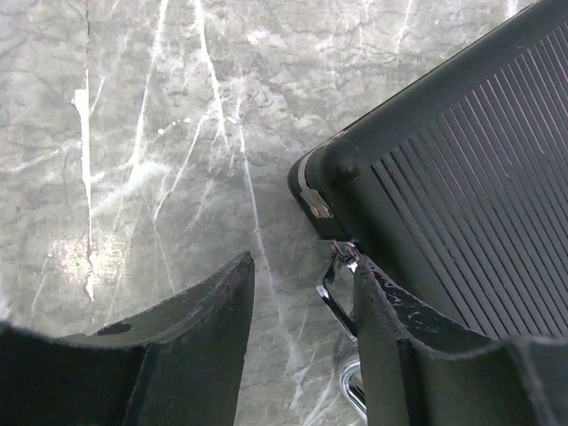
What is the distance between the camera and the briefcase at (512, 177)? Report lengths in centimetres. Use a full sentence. The camera is separated from the briefcase at (512, 177) by 15.9 cm.
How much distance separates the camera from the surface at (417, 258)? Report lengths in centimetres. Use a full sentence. From the viewpoint of this photo, the surface at (417, 258) is 14.4 cm away.
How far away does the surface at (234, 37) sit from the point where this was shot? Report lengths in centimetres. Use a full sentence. The camera sees the surface at (234, 37) at a depth of 19.4 cm.
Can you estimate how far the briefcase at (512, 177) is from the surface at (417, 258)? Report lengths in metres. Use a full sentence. The Euclidean distance from the surface at (417, 258) to the briefcase at (512, 177) measures 0.060 m.
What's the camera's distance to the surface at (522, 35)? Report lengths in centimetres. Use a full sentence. The depth of the surface at (522, 35) is 16.5 cm.
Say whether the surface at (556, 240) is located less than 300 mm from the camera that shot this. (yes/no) Yes
